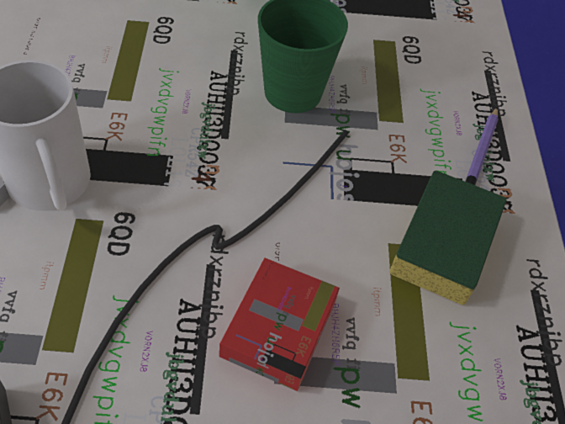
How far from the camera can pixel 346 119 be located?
0.752m

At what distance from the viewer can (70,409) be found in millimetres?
529

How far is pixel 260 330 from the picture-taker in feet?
1.845

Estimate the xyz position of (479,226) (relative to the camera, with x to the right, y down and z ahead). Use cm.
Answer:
(17.7, 1.3, 63.6)

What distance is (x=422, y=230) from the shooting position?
62.8 centimetres

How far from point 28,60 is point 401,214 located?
1.222ft

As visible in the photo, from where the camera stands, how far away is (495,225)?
63.9 cm

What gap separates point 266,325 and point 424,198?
19.6 cm

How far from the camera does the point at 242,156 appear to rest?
2.317ft

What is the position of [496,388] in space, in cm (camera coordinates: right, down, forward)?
(17.5, 14.4, 58.1)

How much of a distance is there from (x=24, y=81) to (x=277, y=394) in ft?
1.156

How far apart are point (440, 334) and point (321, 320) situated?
0.109m

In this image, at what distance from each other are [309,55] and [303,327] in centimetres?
26.5

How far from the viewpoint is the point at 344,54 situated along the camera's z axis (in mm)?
815

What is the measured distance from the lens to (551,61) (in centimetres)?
179.5

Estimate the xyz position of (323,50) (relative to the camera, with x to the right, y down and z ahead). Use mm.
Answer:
(39, -154, 671)

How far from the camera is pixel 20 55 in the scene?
767 mm

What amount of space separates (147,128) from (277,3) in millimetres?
185
